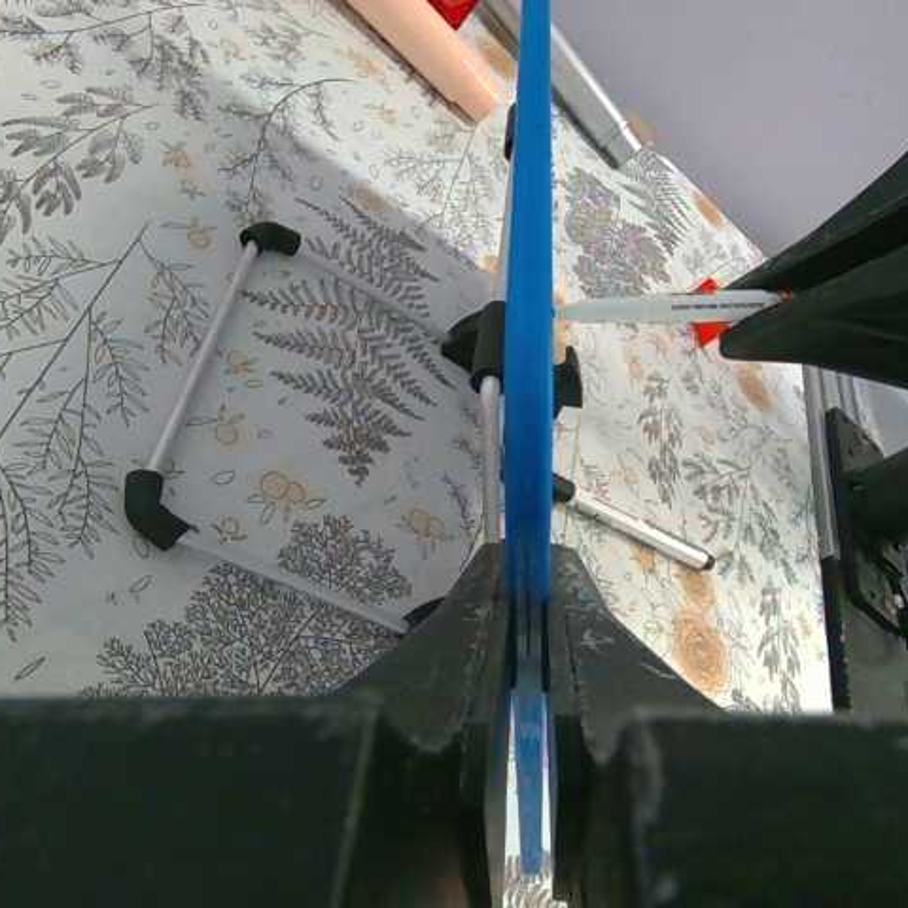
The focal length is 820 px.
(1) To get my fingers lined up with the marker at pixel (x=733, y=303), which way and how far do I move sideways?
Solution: Around 7 cm to the right.
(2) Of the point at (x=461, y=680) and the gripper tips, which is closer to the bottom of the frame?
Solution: The point at (x=461, y=680) is nearer the bottom of the frame than the gripper tips.
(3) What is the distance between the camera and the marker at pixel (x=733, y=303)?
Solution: Looks like 27 cm.
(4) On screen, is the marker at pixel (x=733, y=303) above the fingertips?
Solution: Yes.
